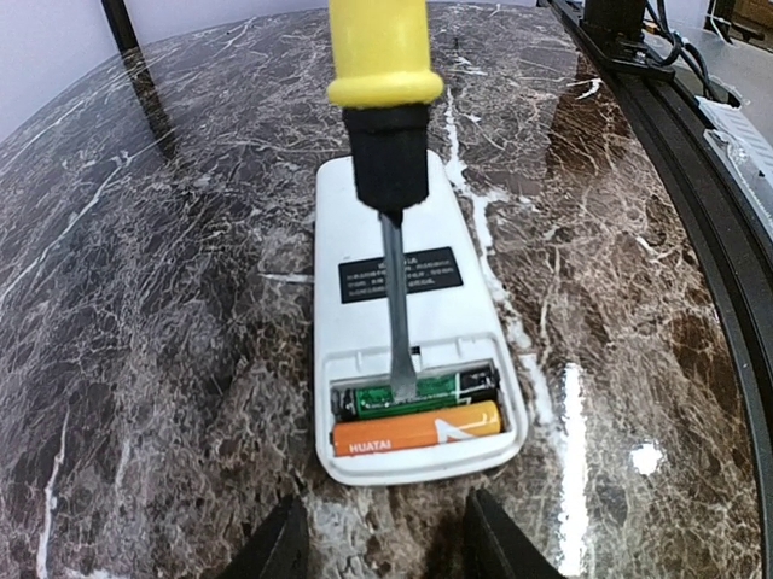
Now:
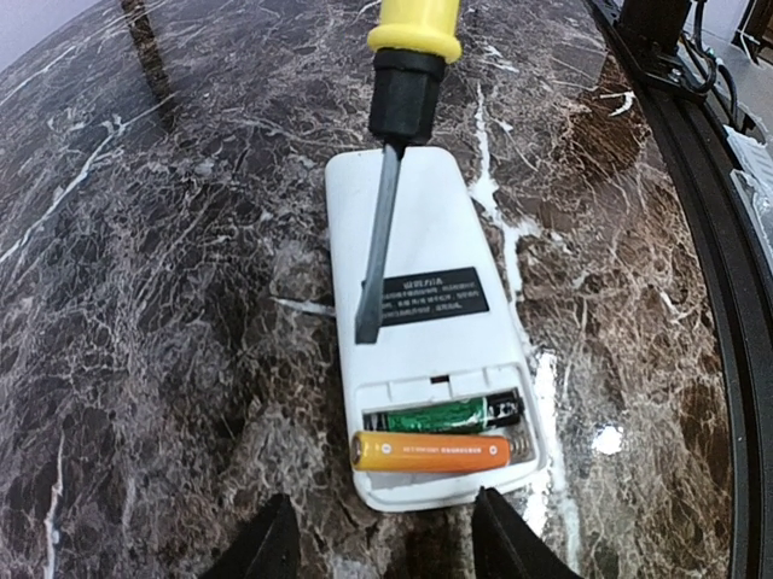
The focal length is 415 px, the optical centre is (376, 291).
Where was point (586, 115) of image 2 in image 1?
[552, 101]
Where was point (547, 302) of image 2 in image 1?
[518, 253]
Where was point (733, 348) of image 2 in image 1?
[723, 281]
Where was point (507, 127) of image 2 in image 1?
[475, 118]
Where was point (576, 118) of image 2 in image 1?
[543, 105]
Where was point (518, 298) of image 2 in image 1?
[489, 252]
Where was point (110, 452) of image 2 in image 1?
[109, 419]
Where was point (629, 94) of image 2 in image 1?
[596, 80]
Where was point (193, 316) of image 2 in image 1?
[190, 297]
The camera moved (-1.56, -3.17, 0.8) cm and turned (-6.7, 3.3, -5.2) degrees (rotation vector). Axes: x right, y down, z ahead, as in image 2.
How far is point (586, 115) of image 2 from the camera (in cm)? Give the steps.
In image 1: (552, 101)
Lens distortion: too large to triangulate
Estimated depth: about 21.7 cm
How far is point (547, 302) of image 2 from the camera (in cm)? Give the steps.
In image 1: (518, 253)
Lens distortion: too large to triangulate
Estimated depth: about 14.4 cm
